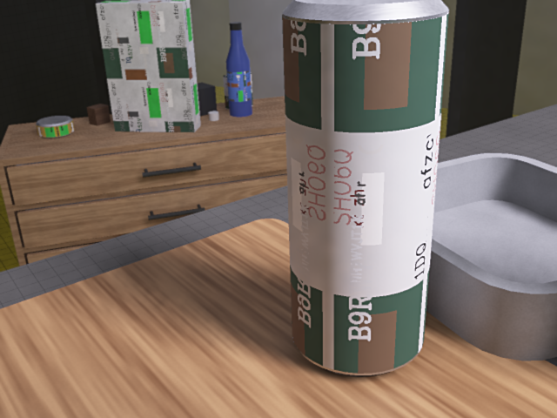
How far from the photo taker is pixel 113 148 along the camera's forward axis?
139.5 cm

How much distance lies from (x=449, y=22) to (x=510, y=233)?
3.402 meters

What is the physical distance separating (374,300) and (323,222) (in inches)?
1.32

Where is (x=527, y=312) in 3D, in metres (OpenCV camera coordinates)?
(0.093, 0.038, 0.228)

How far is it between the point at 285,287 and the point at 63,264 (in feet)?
0.392

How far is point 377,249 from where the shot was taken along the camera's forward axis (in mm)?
205

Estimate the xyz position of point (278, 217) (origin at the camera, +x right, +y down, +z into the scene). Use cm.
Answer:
(0.0, 0.5, 36.5)

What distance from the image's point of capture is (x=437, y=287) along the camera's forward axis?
0.849ft

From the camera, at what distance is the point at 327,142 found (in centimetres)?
19.3

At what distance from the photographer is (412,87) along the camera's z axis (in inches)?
7.29

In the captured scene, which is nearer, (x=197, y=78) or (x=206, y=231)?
(x=206, y=231)

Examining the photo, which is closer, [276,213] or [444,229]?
[444,229]

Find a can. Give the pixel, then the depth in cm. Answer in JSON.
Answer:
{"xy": [361, 176], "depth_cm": 19.4}

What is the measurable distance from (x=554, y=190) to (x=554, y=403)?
15.3 cm

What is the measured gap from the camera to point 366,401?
0.219 m

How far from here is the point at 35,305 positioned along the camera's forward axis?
285 mm

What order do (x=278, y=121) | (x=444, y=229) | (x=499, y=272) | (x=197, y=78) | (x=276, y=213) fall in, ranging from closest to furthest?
1. (x=499, y=272)
2. (x=444, y=229)
3. (x=276, y=213)
4. (x=278, y=121)
5. (x=197, y=78)

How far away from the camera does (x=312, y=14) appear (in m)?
0.182
